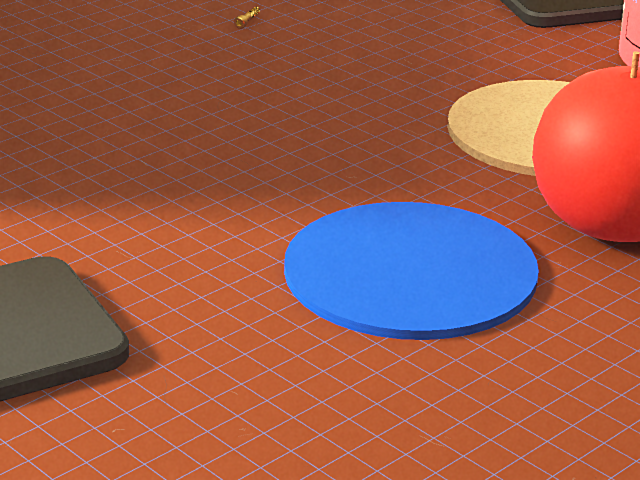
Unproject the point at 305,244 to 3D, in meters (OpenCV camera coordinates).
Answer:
(-0.006, 0.002, 0.660)

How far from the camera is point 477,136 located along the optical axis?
2.446 feet

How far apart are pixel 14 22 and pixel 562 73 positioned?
0.28 m

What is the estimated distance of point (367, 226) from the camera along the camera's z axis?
0.67 metres

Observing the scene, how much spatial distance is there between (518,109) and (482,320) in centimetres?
18.3

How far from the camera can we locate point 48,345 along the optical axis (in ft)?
1.93

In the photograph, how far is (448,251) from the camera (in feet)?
2.15

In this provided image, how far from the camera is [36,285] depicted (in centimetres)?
62.2

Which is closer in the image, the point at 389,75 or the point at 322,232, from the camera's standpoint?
the point at 322,232

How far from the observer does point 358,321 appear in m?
0.61

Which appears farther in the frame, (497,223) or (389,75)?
(389,75)

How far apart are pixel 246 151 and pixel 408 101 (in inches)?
3.58

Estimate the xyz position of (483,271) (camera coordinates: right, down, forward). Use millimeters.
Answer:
(62, 12, 644)

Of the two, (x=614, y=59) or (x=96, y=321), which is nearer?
(x=96, y=321)

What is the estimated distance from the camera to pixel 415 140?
0.75m

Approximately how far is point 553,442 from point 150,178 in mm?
236

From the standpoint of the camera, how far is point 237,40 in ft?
2.77
